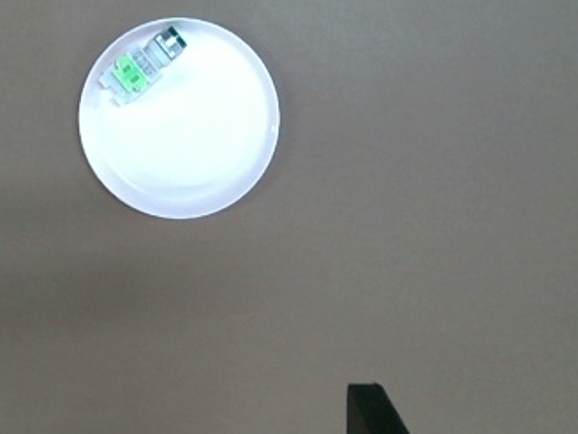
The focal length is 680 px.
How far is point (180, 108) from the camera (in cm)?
64.2
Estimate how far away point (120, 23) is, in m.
0.641
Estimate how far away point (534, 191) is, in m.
0.649
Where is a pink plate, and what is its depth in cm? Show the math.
Pixel: (205, 154)
Opposite edges: (134, 209), (225, 28)
Apparent size = √((225 − 134)² + (209 − 28)²) = 203 px
Actual size ≈ 19.0 cm
Distance from the camera = focal length × actual size / apparent size = 680 × 19.0 / 203 = 63.6 cm
